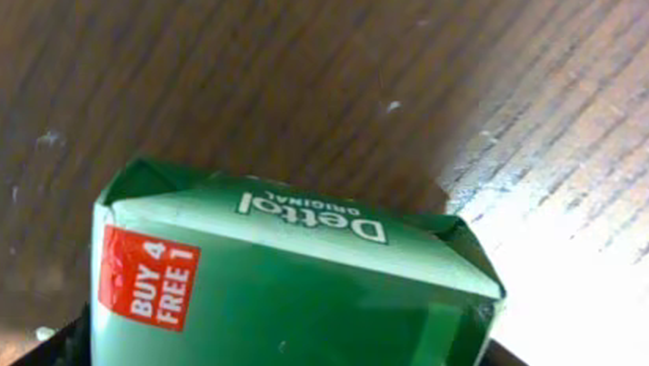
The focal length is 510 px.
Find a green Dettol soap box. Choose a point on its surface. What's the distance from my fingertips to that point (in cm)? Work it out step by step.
Where the fingertips would meet: pixel (271, 356), depth ≈ 9.5 cm
Green Dettol soap box: pixel (296, 306), depth ≈ 6.5 cm
Ahead = object depth - fingertip depth = 6.5 - 9.5 = -3.0 cm
Right of the fingertips ≈ 0.3 cm
Down from the fingertips ≈ -1.7 cm
Straight-line distance = sqrt(ahead^2 + right^2 + down^2) = sqrt((-3.0)^2 + 0.3^2 + (-1.7)^2) = 3.5 cm
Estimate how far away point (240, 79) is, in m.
0.08
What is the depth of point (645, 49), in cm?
7.7
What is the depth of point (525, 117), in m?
0.08
